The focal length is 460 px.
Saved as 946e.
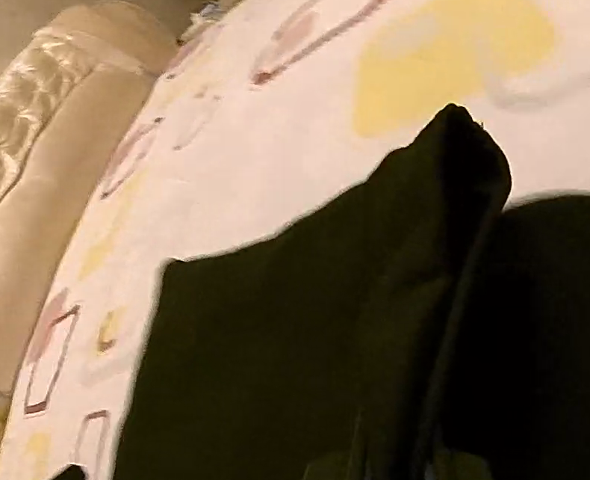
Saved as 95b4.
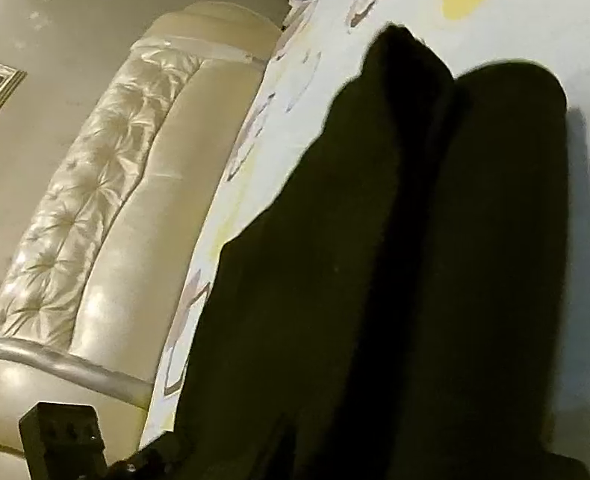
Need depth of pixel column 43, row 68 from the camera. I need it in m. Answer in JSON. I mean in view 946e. {"value_m": 1.478}
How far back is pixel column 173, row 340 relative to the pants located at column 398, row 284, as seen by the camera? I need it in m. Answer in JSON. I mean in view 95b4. {"value_m": 0.915}
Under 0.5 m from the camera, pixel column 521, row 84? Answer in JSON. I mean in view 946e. {"value": true}
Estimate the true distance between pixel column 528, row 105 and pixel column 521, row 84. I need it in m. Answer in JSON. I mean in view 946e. {"value_m": 0.023}
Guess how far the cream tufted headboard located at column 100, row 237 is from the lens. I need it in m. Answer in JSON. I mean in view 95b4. {"value_m": 1.305}
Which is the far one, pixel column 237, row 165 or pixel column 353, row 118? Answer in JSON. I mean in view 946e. {"value": "pixel column 237, row 165"}
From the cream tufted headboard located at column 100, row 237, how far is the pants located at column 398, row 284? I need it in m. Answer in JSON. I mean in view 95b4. {"value_m": 1.334}
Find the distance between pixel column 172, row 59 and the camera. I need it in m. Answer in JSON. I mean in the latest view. {"value_m": 1.714}
